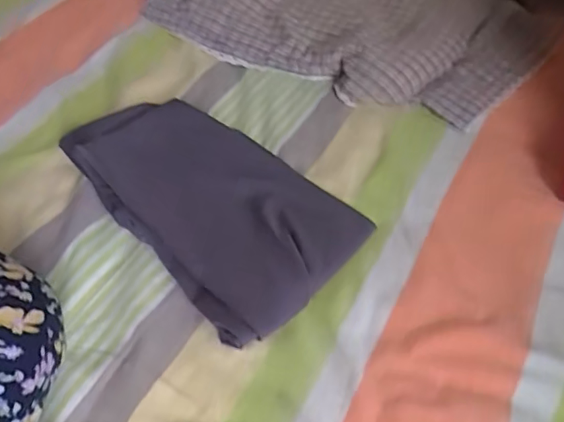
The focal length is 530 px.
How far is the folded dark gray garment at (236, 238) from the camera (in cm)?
51.4
